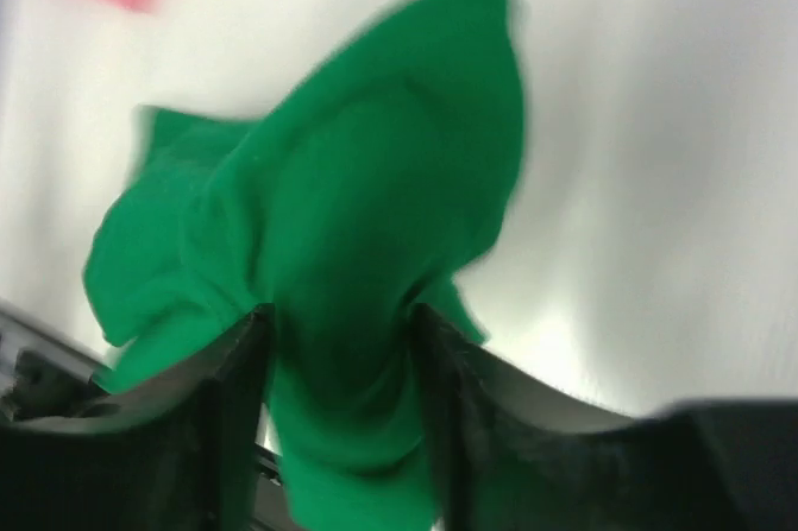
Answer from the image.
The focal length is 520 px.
pointing line of jaws within 0.012 metres of the green cloth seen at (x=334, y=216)
no
Along the line the hand is pointing, how far ahead of the fingertips does the green cloth lie? (Unit: m)
0.018
